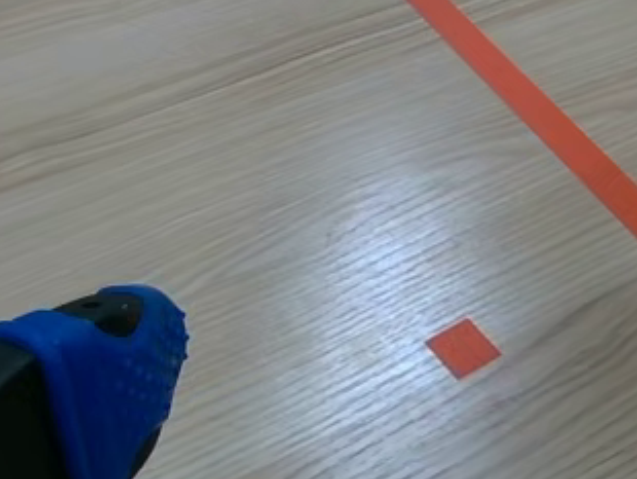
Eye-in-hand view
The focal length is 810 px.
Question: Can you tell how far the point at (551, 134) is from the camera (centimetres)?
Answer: 34.0 cm

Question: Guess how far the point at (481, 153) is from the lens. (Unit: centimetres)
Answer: 33.4 cm

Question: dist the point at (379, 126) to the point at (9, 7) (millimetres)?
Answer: 188 mm

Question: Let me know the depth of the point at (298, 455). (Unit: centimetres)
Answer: 25.5 cm

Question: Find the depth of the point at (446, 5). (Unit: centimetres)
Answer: 39.5 cm

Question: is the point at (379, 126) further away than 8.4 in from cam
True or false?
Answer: true

